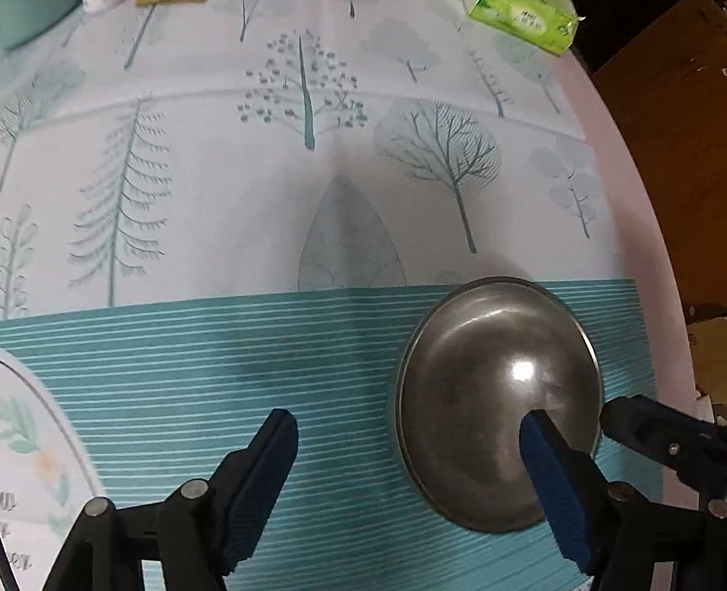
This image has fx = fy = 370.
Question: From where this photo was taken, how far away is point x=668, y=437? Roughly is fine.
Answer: I'd estimate 10 centimetres.

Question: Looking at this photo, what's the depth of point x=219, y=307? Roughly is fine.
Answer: Maybe 17 centimetres.

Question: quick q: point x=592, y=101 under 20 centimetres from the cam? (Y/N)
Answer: N

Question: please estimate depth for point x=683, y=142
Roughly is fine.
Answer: 104 centimetres, roughly.

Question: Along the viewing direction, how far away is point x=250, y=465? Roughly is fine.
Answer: Maybe 8 centimetres.

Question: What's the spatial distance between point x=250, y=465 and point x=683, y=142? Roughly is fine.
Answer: Just about 182 centimetres.

